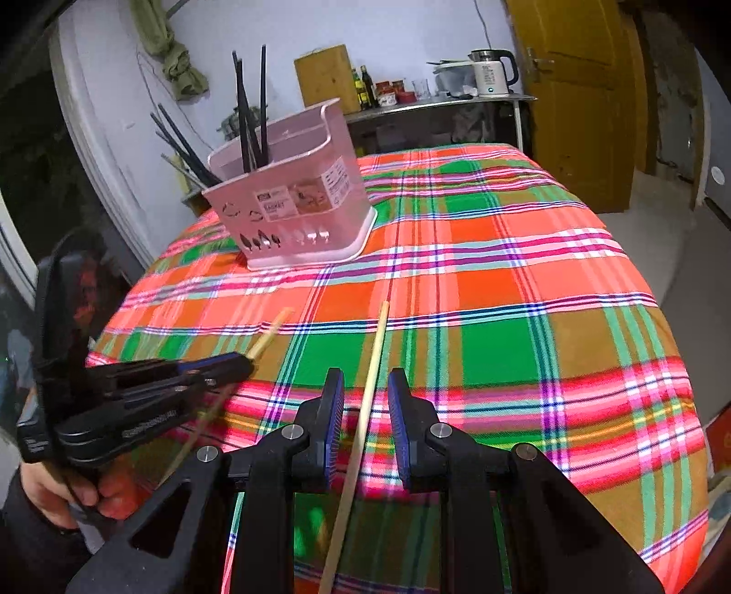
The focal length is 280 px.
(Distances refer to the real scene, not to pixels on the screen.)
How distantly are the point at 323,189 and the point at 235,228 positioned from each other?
0.388 feet

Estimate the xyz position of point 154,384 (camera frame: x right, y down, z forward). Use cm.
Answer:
(-12.2, 4.5, 12.6)

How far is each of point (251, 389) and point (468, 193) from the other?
29.1 cm

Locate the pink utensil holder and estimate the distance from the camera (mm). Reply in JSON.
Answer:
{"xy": [293, 201], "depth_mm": 226}

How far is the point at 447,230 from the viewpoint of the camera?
0.25 m

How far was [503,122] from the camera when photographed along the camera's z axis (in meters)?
1.16

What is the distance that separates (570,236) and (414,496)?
22.9cm

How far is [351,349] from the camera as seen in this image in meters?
0.18

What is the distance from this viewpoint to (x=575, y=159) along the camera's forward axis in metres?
1.03

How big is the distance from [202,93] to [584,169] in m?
2.33

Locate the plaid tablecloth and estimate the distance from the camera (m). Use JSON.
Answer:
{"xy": [503, 283], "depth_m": 0.181}

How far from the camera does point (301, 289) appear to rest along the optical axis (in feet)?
0.81

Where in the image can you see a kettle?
(491, 73)

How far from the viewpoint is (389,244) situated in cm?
25.5

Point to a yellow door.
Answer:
(580, 101)

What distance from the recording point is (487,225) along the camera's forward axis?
23.4 centimetres

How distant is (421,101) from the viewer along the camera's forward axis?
3.515 feet

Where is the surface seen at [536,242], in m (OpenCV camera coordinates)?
(0.144, -0.053, 0.198)

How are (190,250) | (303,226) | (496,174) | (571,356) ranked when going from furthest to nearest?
(190,250)
(496,174)
(303,226)
(571,356)

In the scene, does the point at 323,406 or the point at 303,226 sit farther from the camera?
the point at 303,226

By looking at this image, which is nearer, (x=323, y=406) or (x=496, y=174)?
(x=323, y=406)
